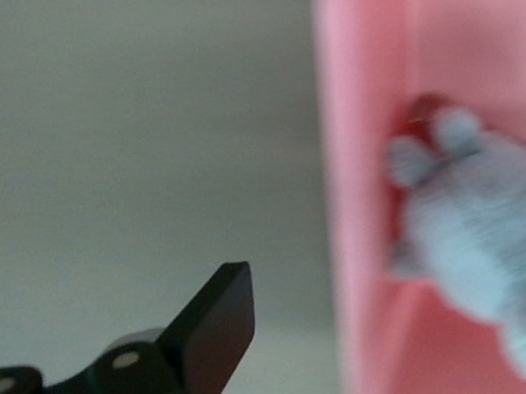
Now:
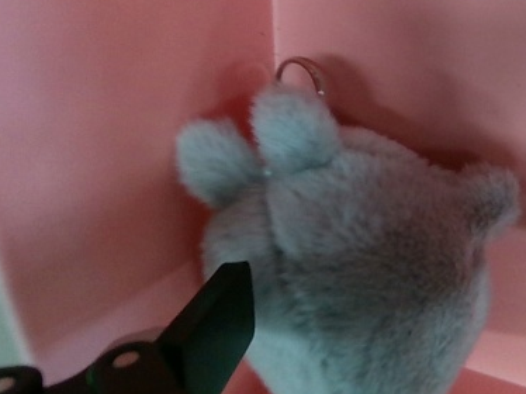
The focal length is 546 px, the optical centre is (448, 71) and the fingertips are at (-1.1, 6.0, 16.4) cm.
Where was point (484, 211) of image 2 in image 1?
out of view
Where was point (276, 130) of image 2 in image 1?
[448, 133]
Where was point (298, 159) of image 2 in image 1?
[463, 149]
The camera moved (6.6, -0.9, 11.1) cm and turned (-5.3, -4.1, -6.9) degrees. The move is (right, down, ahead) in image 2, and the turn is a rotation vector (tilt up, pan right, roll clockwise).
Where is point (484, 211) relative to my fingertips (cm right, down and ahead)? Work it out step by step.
In image 1: out of view, so can't triangulate
Depth by eye: about 15.8 cm
Right of the camera = (x - centre x) * depth / focal length = (484 - 448) * 15.8 / 546 = 1.0 cm
Down from the camera = (y - centre y) * depth / focal length = (211 - 71) * 15.8 / 546 = 4.1 cm
Offset = (right, down, depth) - fingertips = (1.0, 4.1, 15.8) - (-1.1, 6.0, 16.4) = (2.1, -1.9, -0.6) cm
Between the fingers? no
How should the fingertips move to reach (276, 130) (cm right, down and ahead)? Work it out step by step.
In image 1: (448, 133)
Lens distortion: small
Corrected for the turn = (448, 133) rotated by (5.3, 4.1, 6.9) degrees = (483, 84)
Parallax in x = 483 - 276 = 207 px
Pixels from centre = 483 - 448 = 35 px
Depth = (focal length * move right - pixels from centre * move ahead) / parallax = (546 * 6.6 - 35 * 11.1) / 207 = (3603.6 - 388.5) / 207 = 3215.1 / 207 = 15.5 cm
Right of the camera = (x - centre x) * depth / focal length = (276 - 448) * 15.5 / 546 = -4.9 cm
Down from the camera = (y - centre y) * depth / focal length = (130 - 71) * 15.5 / 546 = 1.7 cm
Offset = (right, down, depth) - fingertips = (-4.9, 1.7, 15.5) - (-1.1, 6.0, 16.4) = (-3.8, -4.3, -0.9) cm
Between the fingers? no
